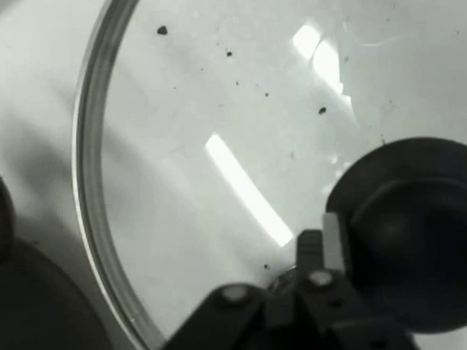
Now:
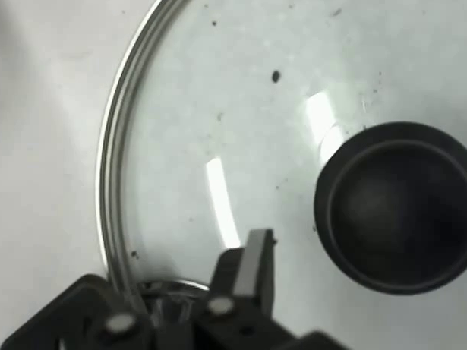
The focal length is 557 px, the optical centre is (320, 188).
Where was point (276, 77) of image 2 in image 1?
[322, 111]
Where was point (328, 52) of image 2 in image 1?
[349, 87]
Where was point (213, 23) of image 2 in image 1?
[266, 95]
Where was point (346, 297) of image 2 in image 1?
hidden
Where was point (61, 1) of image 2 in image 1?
[153, 116]
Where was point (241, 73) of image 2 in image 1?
[295, 121]
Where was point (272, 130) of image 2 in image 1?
[329, 152]
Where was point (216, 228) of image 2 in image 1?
hidden
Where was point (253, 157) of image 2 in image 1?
[322, 174]
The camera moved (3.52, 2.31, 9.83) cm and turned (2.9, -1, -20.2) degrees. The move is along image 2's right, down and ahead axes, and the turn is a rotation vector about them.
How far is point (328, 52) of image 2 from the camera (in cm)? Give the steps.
Same point in image 1: (349, 87)
Lens distortion: small
Corrected for the turn = (349, 87) rotated by (-2.9, 1, 20.2) degrees = (386, 133)
Shift in y = 133 − 52 = 81 px
Pixels from centre = 133 − 188 = -55 px
Depth = (focal length × move down − pixels from centre × move ahead) ÷ shift = (557 × 2.31 − (-55) × 9.83) ÷ 81 = (1286.67 − (-540.65)) ÷ 81 = 1827.32 ÷ 81 = 22.6 cm
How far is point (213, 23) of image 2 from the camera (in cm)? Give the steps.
Same point in image 1: (266, 95)
Lens distortion: small
Corrected for the turn = (266, 95) rotated by (-2.9, 1, 20.2) degrees = (306, 112)
Shift in x = 306 − 213 = 93 px
Pixels from centre = 306 − 320 = -14 px
Depth = (focal length × move right − pixels from centre × move ahead) ÷ shift = (557 × 3.52 − (-14) × 9.83) ÷ 93 = (1960.64 − (-137.62)) ÷ 93 = 2098.26 ÷ 93 = 22.6 cm
